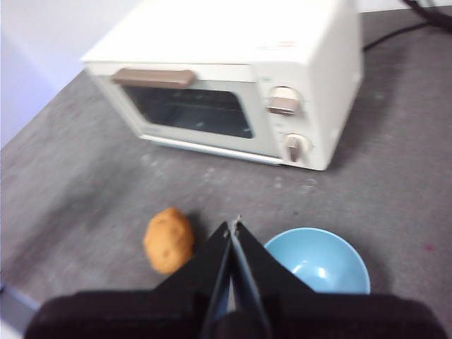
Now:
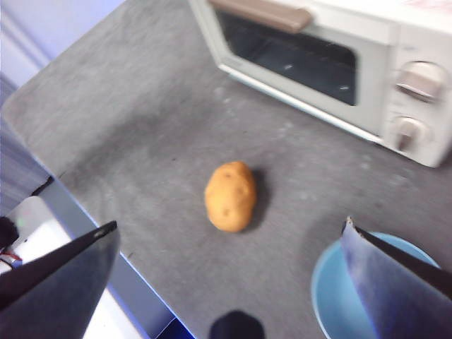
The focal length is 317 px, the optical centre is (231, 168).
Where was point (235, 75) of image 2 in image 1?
[156, 140]
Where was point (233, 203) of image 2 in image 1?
[170, 243]
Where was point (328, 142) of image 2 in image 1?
[246, 174]
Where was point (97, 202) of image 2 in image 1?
[39, 289]
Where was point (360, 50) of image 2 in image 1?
[237, 91]
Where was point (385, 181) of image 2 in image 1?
[296, 192]
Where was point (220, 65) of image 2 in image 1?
[141, 135]
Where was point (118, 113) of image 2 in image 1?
[52, 200]
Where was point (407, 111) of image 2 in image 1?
[287, 129]
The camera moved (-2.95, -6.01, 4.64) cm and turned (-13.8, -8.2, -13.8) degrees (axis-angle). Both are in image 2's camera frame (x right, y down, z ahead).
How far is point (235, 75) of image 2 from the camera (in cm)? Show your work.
Same point in image 1: (156, 140)
Lens distortion: small
Corrected for the turn = (156, 140) rotated by (13.8, 8.2, 13.8) degrees = (218, 49)
Parallax in y = 49 - 75 = -26 px
Pixels from centre = 49 - 168 = -119 px
Depth = (focal length · move down - pixels from centre · move ahead) / parallax = (317 · (-6.01) - (-119) · 4.64) / (-26) = (-1905.17 - (-552.16)) / (-26) = -1353.01 / (-26) = 52.0 cm
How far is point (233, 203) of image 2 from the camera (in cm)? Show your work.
Same point in image 1: (170, 243)
Lens distortion: small
Corrected for the turn = (170, 243) rotated by (13.8, 8.2, 13.8) degrees = (210, 155)
Parallax in y = 155 - 203 = -48 px
Pixels from centre = 155 - 168 = -13 px
Depth = (focal length · move down - pixels from centre · move ahead) / parallax = (317 · (-6.01) - (-13) · 4.64) / (-48) = (-1905.17 - (-60.32)) / (-48) = -1844.85 / (-48) = 38.4 cm
